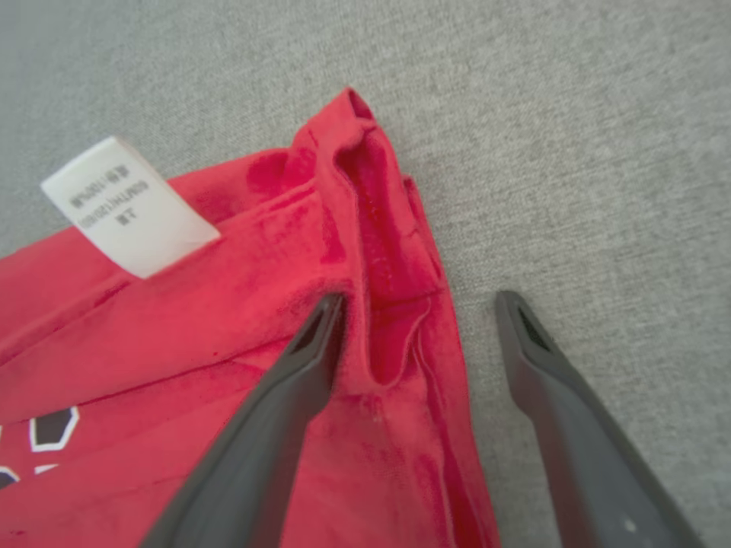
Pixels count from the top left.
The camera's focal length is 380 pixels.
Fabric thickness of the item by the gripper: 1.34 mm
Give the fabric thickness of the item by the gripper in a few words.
1.34 mm
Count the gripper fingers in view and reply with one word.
Two
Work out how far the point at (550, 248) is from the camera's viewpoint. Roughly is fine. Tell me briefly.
Roughly 9 cm.
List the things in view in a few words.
red cloth, white tag, grey surface, gripper fingers
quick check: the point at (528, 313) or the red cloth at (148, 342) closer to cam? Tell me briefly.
Looks like the point at (528, 313).
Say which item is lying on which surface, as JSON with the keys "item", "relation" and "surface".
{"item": "red cloth", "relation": "on", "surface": "grey surface"}
